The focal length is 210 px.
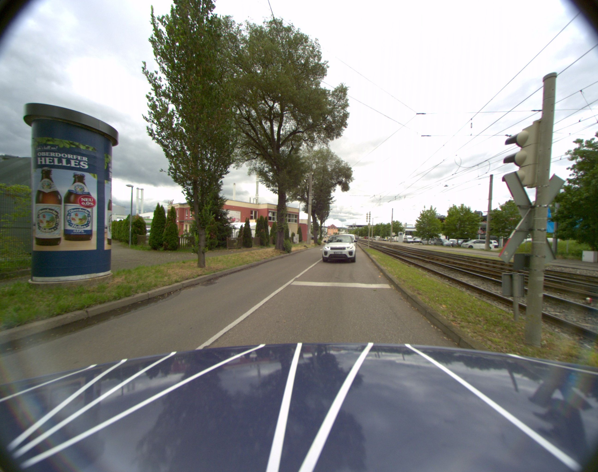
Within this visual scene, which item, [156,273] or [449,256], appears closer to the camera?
[156,273]

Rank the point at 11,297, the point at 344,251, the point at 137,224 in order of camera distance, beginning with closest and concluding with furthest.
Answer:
1. the point at 11,297
2. the point at 344,251
3. the point at 137,224

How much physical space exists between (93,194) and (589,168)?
30.7 meters

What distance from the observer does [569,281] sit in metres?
9.12

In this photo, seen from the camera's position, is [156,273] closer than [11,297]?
No

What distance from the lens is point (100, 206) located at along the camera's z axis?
5.35 meters

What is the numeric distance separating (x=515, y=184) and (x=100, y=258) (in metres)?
8.48

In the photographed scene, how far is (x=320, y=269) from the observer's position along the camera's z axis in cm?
1030

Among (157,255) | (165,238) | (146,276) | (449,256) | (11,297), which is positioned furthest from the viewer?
(449,256)

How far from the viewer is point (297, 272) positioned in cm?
964

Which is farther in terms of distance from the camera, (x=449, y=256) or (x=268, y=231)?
(x=268, y=231)

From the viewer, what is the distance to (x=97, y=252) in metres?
5.31

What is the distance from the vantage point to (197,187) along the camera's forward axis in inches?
311

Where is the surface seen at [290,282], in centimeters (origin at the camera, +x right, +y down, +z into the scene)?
(-35, 160, 759)

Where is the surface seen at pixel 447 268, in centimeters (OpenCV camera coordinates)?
(812, 168, 1158)

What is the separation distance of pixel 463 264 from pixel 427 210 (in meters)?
45.3

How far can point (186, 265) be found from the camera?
9.50m

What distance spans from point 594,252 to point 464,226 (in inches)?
844

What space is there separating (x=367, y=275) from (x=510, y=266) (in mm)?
6012

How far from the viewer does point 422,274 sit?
880cm

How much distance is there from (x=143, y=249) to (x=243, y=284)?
13.1 m

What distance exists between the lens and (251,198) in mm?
43164

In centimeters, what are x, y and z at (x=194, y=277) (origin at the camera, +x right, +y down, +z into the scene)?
(-369, 137, 734)
